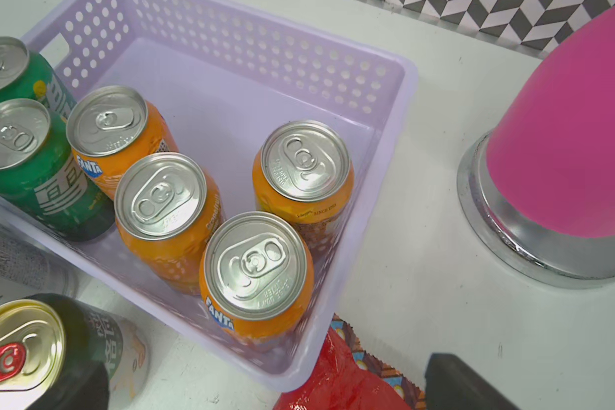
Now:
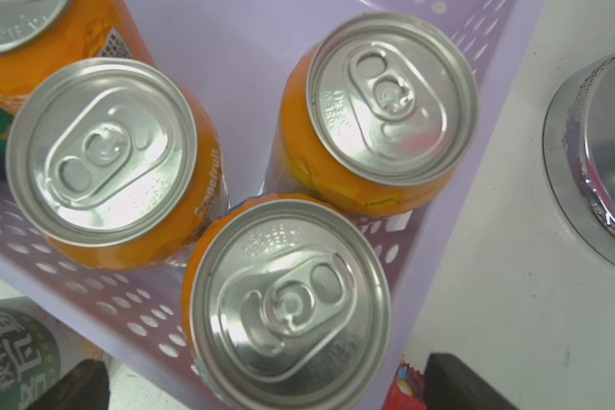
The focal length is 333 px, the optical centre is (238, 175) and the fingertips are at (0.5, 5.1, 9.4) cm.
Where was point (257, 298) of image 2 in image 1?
[237, 260]
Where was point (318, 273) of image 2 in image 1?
[269, 246]
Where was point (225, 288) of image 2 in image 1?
[221, 258]
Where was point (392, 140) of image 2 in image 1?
[307, 180]
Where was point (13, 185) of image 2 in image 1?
[117, 214]
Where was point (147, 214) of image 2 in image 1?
[181, 225]
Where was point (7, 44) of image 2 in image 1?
[113, 150]
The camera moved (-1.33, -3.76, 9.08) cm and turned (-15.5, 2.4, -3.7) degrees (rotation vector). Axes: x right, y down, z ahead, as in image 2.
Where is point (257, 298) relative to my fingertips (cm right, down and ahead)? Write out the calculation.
In image 1: (237, 260)
Lens distortion: small
Corrected for the turn = (237, 260) rotated by (15.5, -2.4, 3.7) degrees = (221, 168)
Shift in y = 168 - 298 = -130 px
Pixels from centre = 168 - 175 = -7 px
Depth = (focal length * move down - pixels from centre * move ahead) / shift = (333 * (-3.76) - (-7) * 9.08) / (-130) = (-1252.08 - (-63.56)) / (-130) = -1188.52 / (-130) = 9.1 cm
Right of the camera: about 0.5 cm
Down from the camera: about 3.1 cm
From the fingertips = (right, down, depth) - fingertips = (0.5, 3.1, 9.1) - (0.5, 5.1, 9.4) = (0.0, -2.0, -0.3) cm
Would the fingertips close on that exact spot? no
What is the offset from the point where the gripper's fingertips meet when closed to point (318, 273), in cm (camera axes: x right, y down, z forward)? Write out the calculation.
In image 1: (269, 246)
Lens distortion: small
Corrected for the turn = (269, 246) rotated by (15.5, -2.4, 3.7) degrees = (253, 156)
Shift in y = 156 - 273 = -117 px
Pixels from centre = 156 - 175 = -19 px
Depth = (focal length * move down - pixels from centre * move ahead) / shift = (333 * (-3.76) - (-19) * 9.08) / (-117) = (-1252.08 - (-172.52)) / (-117) = -1079.56 / (-117) = 9.2 cm
Right of the camera: about 2.2 cm
Down from the camera: about 2.5 cm
From the fingertips = (right, down, depth) - fingertips = (2.2, 2.5, 9.2) - (0.5, 5.1, 9.4) = (1.7, -2.6, -0.2) cm
Would the fingertips close on that exact spot? no
